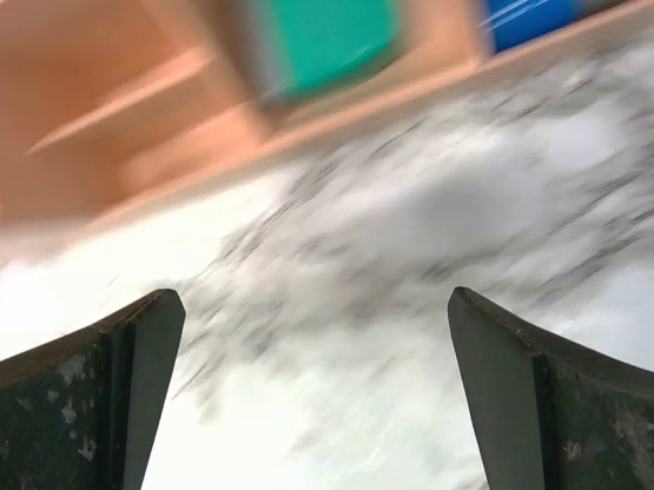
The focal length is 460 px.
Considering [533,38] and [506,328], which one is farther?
[533,38]

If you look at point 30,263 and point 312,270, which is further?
point 30,263

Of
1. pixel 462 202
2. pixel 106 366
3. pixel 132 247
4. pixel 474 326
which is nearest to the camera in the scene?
pixel 106 366

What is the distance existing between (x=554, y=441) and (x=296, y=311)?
0.492 ft

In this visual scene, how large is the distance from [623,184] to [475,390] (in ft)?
0.37

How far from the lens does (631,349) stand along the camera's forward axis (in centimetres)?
18.2

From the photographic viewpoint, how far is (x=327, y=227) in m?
0.21

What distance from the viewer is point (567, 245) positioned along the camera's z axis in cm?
18.4

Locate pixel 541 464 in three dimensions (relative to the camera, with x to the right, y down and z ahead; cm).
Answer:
(3.9, 4.0, 8.3)

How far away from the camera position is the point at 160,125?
0.20 m

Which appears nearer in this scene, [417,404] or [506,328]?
[506,328]

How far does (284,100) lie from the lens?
6.90 inches

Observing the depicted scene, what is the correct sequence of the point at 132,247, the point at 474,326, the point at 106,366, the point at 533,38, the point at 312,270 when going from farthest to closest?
the point at 132,247, the point at 312,270, the point at 533,38, the point at 474,326, the point at 106,366

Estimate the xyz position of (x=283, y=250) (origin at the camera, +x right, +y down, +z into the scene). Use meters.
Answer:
(-0.020, 0.002, 0.216)

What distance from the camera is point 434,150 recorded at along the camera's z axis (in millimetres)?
193

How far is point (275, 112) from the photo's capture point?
0.602ft

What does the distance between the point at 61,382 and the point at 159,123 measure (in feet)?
0.45

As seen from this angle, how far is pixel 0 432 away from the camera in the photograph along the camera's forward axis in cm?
6.9

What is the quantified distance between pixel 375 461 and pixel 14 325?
21.5 centimetres

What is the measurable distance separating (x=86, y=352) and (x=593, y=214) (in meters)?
0.18

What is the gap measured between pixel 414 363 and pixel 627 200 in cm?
10.9

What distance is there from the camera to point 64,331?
25.6 centimetres

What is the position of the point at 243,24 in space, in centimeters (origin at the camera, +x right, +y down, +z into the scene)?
(-3.0, -8.0, 16.5)
